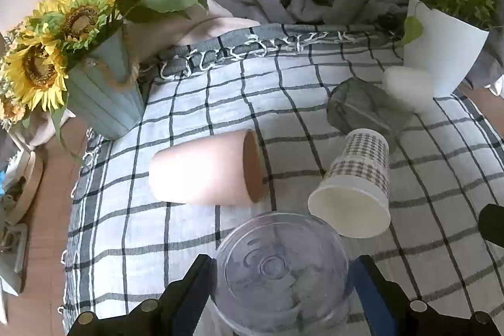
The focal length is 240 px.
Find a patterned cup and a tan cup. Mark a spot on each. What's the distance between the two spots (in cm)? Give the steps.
Patterned cup: at (350, 198), depth ≈ 17.2 cm
Tan cup: at (215, 169), depth ≈ 19.7 cm
Gap across the image ≈ 10.8 cm
Depth gap = 19.7 - 17.2 = 2.5 cm
Total distance = √(gap across the image² + depth gap²) = √(10.8² + 2.5²) = 11.1 cm
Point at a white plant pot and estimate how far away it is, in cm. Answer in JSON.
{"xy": [447, 48], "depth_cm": 22.9}
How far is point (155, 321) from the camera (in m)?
0.063
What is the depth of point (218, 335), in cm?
18.1
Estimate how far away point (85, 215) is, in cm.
24.6
